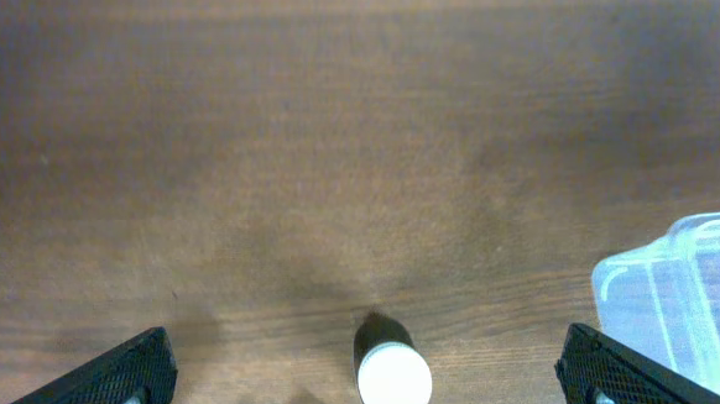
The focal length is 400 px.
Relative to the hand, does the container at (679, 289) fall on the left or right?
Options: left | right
right

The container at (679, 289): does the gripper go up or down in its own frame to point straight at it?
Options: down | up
down

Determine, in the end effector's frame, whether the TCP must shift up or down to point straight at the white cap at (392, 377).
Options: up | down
down

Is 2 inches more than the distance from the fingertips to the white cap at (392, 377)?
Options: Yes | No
No

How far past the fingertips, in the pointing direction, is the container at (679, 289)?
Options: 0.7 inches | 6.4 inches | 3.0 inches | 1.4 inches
6.4 inches

